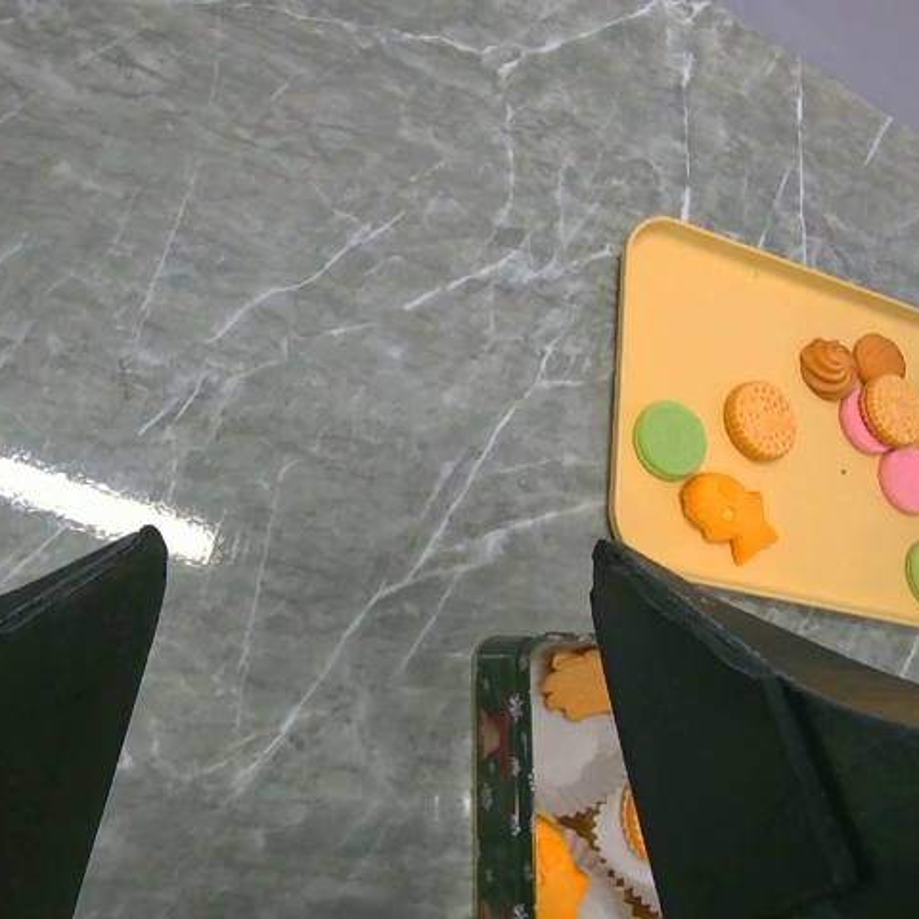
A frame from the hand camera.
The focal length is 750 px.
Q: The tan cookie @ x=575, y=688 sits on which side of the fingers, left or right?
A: Right.
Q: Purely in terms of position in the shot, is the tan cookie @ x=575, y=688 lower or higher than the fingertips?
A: Lower.
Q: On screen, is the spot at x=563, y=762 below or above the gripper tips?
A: Below.
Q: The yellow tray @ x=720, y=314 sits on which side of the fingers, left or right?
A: Right.
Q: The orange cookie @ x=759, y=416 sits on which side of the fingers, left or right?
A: Right.
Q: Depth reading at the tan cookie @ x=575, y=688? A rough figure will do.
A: 14in.
